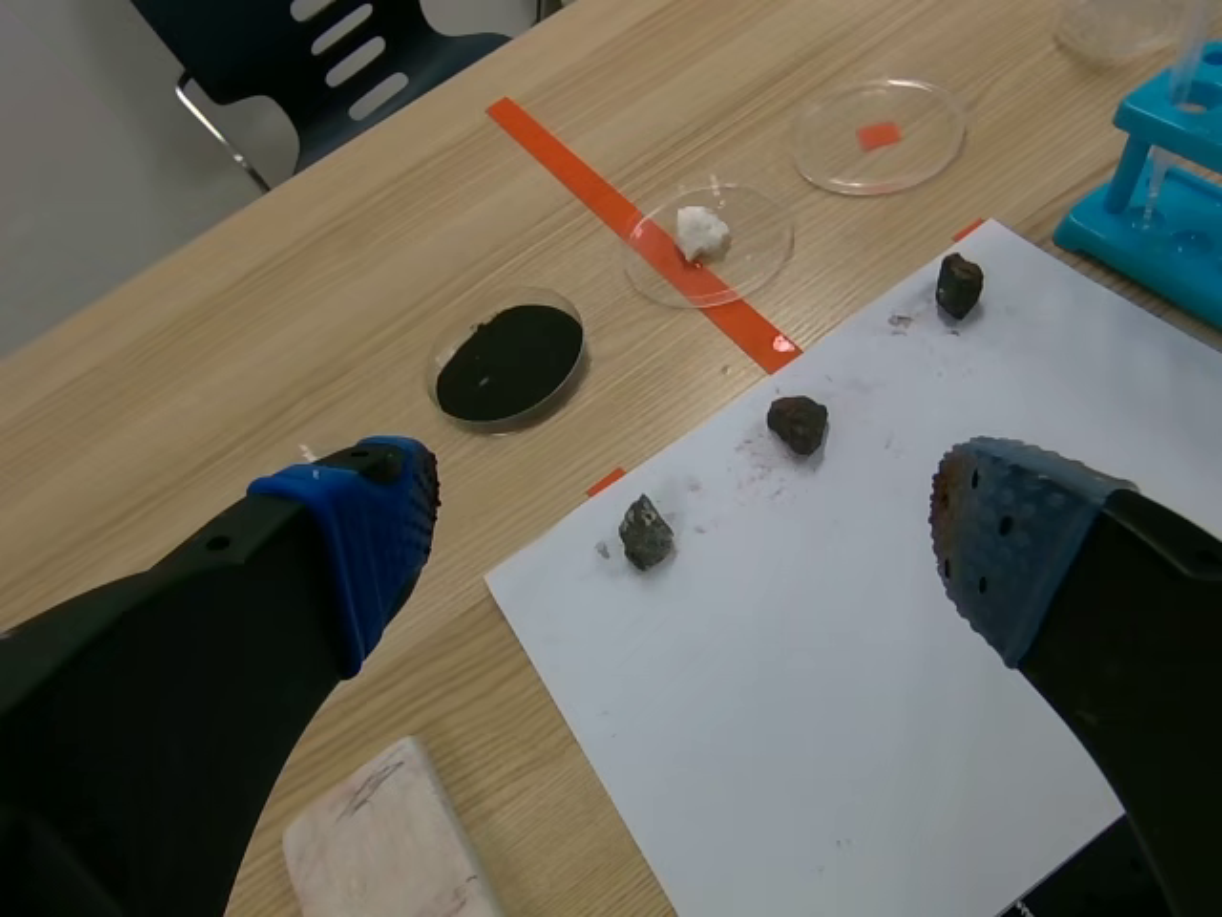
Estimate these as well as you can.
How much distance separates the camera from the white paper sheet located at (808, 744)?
26.8 centimeters
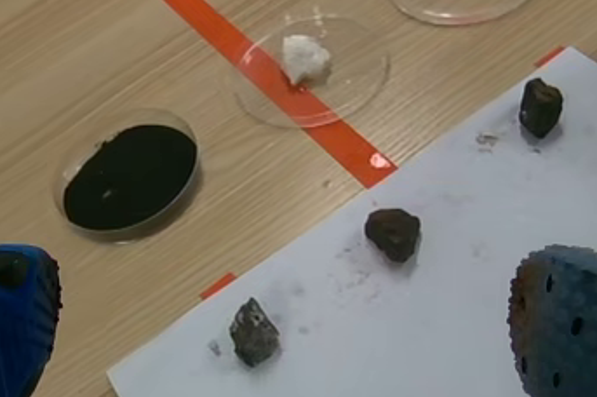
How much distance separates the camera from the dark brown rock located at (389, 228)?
31.9 centimeters
